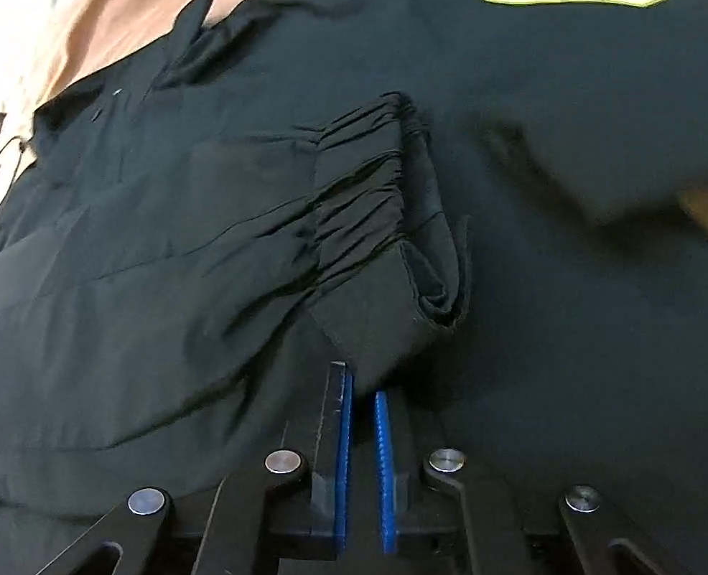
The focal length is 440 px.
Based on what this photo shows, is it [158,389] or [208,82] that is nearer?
[158,389]

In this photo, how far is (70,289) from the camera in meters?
0.236

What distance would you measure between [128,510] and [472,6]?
0.250 meters

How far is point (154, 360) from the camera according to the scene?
0.576ft

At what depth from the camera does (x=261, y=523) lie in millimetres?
65

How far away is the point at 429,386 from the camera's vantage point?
13.5 cm

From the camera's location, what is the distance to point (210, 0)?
1.000ft

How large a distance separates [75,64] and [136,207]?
440mm

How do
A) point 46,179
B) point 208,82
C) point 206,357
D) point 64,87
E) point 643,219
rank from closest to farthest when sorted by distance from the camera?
point 643,219 → point 206,357 → point 208,82 → point 46,179 → point 64,87

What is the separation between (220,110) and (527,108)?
0.179 metres

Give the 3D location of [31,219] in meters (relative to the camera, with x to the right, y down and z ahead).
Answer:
(-0.292, -0.057, 0.320)

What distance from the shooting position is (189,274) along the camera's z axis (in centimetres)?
18.4

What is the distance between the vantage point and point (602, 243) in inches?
5.01

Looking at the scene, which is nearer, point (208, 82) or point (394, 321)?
point (394, 321)

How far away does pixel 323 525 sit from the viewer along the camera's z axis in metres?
0.068

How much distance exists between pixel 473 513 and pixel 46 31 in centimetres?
76.6

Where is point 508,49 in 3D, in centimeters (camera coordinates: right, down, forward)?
(7.1, -10.7, 17.2)

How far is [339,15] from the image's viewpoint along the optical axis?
225 mm

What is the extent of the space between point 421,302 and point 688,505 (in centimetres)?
10.2

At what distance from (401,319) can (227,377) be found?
7.0 centimetres

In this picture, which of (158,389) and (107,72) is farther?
(107,72)

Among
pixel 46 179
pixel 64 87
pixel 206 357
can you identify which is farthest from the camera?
pixel 64 87

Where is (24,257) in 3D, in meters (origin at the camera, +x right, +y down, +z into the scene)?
(-0.269, -0.020, 0.289)
